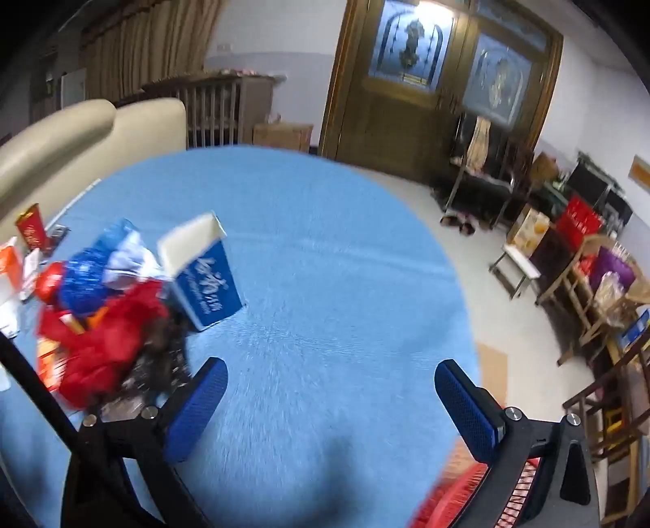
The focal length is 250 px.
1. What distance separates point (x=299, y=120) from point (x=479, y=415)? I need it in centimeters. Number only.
262.6
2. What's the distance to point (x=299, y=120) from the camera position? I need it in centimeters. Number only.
205.7
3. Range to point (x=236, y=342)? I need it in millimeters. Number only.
201
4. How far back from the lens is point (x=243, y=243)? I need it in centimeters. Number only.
29.7
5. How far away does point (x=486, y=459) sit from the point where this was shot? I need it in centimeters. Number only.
5.4
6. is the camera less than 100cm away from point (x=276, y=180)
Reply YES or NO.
YES
